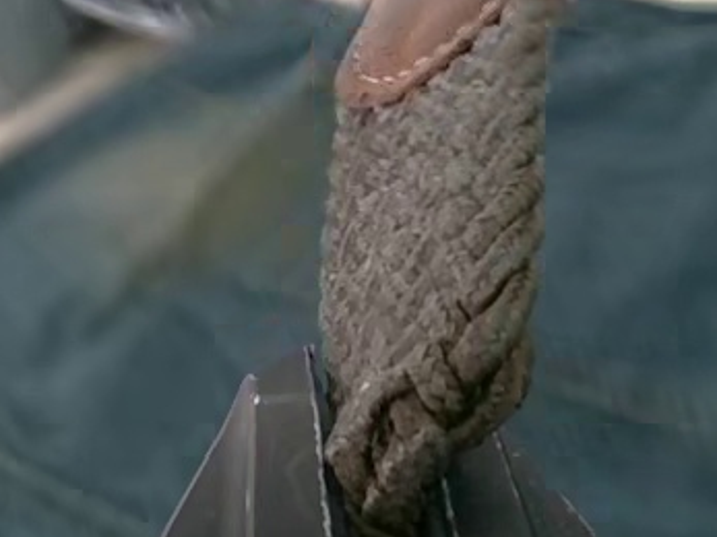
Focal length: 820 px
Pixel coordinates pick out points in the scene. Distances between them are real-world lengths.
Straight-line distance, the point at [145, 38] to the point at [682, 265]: 34.0 centimetres.
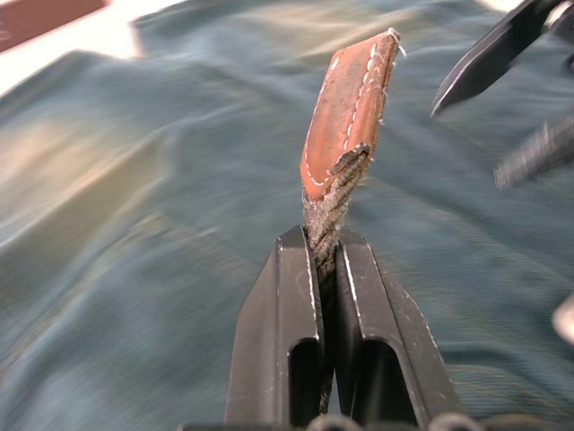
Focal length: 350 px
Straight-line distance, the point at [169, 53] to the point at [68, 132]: 11.2 centimetres.
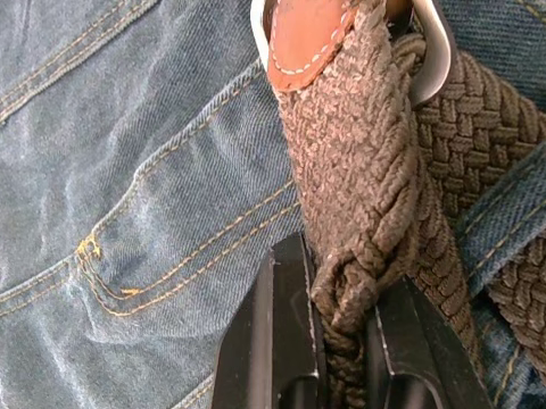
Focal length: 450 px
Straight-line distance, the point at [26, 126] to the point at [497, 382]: 22.8 centimetres.
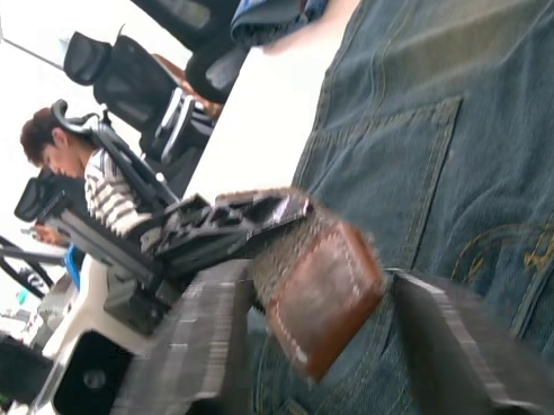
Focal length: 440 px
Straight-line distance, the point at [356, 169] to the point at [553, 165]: 13.8 centimetres.
